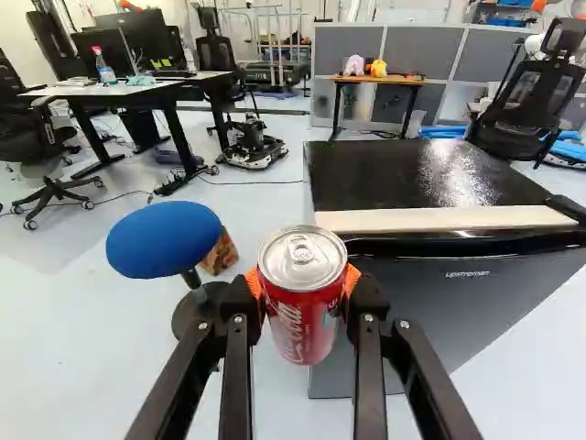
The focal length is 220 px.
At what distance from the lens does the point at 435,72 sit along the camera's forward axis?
100.15 inches

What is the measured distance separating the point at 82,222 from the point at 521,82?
3231 mm

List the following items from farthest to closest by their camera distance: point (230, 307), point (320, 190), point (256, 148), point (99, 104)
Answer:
point (256, 148)
point (99, 104)
point (320, 190)
point (230, 307)

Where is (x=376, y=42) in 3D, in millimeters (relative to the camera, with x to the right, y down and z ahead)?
(873, -2191, 2512)

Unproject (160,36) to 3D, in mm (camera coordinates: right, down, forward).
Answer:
(-1090, -1494, 1630)

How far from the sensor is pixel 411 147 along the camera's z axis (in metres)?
0.58

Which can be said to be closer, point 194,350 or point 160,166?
point 194,350

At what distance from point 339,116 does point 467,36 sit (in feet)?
5.20

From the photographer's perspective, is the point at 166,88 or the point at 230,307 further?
the point at 166,88

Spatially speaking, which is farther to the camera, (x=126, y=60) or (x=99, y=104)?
(x=126, y=60)

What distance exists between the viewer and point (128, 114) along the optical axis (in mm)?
2563

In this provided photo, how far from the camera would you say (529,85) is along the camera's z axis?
1.35m

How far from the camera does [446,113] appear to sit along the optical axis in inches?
109.51

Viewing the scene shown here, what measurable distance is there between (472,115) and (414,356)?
7.625ft

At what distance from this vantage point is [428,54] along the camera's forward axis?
2.45 meters

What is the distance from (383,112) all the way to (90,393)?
3.61 m

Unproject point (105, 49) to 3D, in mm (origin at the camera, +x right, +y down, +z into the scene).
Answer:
(-1359, -1247, 1442)

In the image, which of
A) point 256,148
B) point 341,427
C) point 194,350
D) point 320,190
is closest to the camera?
point 194,350

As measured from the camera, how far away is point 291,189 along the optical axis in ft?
6.41

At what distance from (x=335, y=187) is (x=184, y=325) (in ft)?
2.94

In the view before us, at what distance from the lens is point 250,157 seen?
86.06 inches

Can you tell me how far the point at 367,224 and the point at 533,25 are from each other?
4.17m

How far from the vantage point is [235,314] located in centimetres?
12.4
